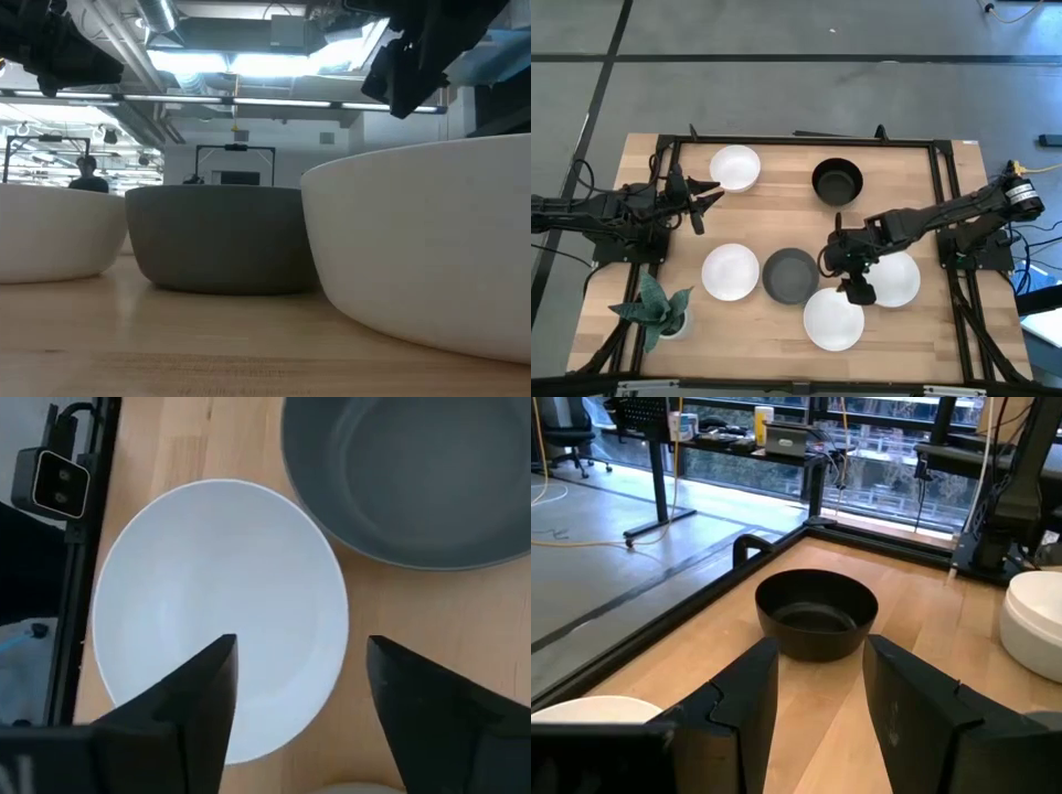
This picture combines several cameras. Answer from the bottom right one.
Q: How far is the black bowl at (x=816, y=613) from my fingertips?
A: 441 millimetres away.
